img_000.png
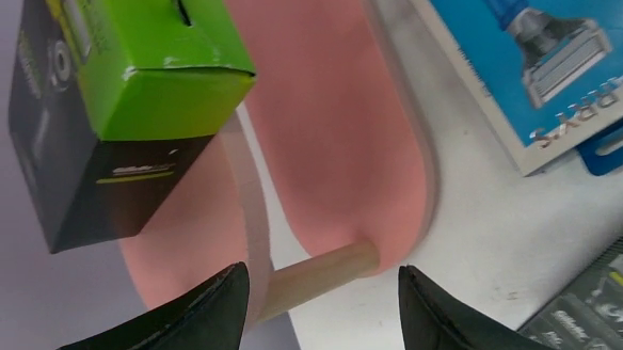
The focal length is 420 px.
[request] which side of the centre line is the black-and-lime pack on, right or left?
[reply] Left
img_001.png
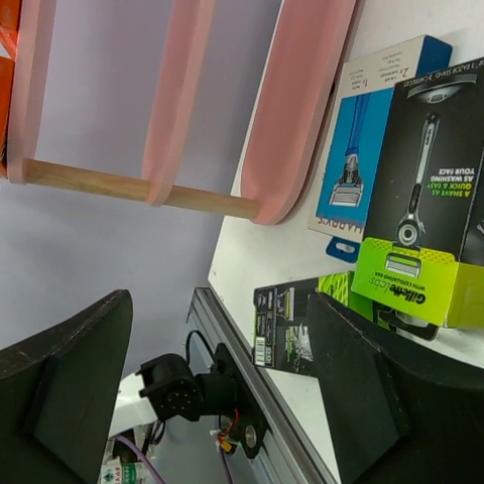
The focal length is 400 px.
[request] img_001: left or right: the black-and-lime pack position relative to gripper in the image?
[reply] Right
